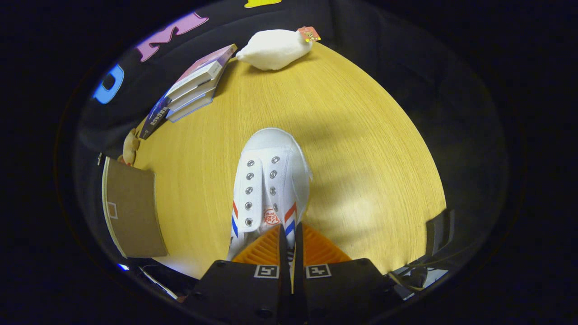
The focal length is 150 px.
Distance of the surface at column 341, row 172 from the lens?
Somewhere near 18.0 cm.
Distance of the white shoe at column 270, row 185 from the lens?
Somewhere near 14.3 cm.
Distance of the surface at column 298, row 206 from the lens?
Somewhere near 13.8 cm.
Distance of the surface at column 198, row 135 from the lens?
Somewhere near 27.2 cm.
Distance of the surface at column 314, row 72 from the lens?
Somewhere near 25.6 cm.
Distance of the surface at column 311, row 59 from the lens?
Somewhere near 28.1 cm.
